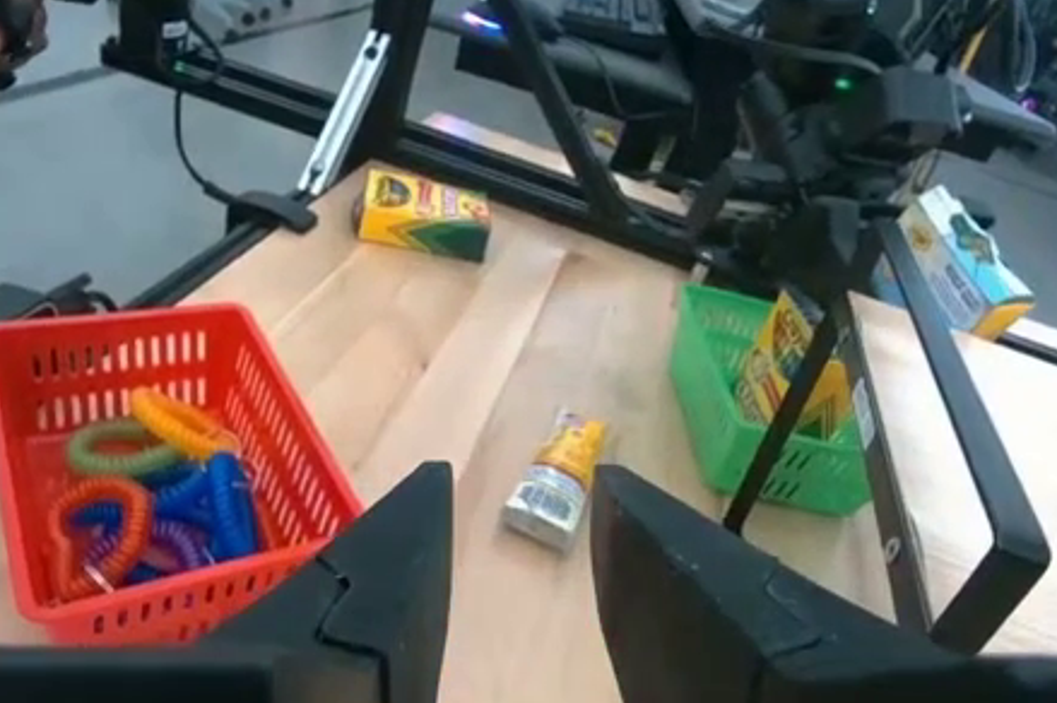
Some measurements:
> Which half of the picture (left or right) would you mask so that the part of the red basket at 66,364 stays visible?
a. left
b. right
b
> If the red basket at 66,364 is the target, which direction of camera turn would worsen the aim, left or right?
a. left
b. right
b
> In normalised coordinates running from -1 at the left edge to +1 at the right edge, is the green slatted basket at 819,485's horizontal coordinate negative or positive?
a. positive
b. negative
a
